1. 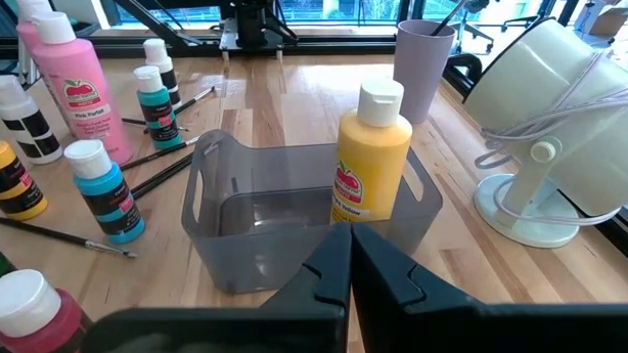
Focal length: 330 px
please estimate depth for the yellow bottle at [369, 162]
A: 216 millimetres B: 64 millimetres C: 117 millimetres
A
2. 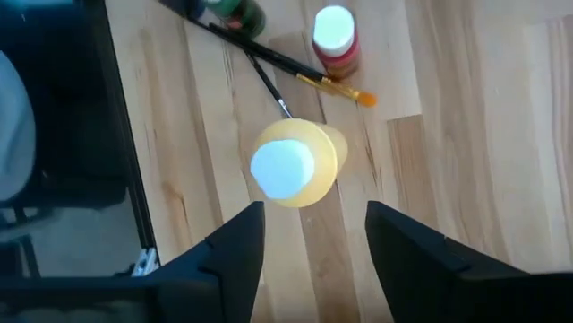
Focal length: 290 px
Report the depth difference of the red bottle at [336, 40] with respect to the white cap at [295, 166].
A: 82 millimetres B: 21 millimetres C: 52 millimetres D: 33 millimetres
C
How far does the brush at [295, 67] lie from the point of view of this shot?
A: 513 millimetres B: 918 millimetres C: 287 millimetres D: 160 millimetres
C
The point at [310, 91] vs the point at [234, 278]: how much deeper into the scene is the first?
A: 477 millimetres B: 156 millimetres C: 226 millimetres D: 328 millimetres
C
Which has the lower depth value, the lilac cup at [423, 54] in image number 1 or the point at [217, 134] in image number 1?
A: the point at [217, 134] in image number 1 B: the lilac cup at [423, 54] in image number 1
A
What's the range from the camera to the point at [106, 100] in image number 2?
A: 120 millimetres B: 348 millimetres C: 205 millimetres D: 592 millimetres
B
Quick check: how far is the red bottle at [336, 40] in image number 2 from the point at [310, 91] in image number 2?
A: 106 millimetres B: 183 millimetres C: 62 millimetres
A
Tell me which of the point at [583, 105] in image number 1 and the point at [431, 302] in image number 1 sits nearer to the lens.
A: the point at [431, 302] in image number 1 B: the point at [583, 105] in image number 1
A
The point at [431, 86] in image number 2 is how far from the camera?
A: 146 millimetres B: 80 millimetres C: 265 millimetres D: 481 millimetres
C
